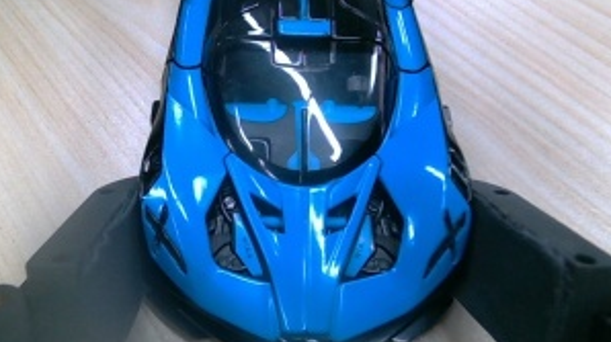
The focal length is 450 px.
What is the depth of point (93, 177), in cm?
11.9
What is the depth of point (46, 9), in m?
0.153
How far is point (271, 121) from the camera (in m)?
0.080
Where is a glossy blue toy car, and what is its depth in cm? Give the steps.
Location: (304, 179)
Opposite edges: (146, 150), (458, 150)
Size in the image = 458 - 146 = 312 px
Physical size ≈ 5.7 cm
Depth = focal length · physical size / size in the image = 450 · 5.7 / 312 = 8.2 cm
